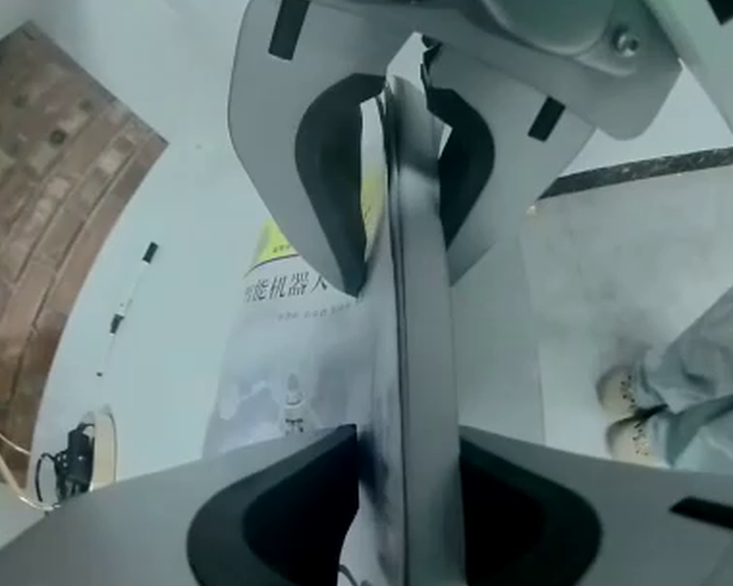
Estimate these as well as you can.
### Q: distance between the point at (492, 120) and the book at (415, 432)?
(1) 62 mm (2) 89 mm
2

### How far does the book at (415, 432) lie from the point of view of this shot?
(1) 29 mm (2) 60 mm
2

### Give the depth of the point at (492, 120) relative to the camera.
(1) 20 mm (2) 32 mm (3) 49 mm (4) 75 mm
4

### For this image, is the point at (425, 195) less than 60 mm away from the camera?
(1) No (2) Yes
1

### Tell me the distance from the viewpoint to the point at (583, 320).
(1) 1900 mm (2) 1243 mm (3) 2904 mm (4) 813 mm
4

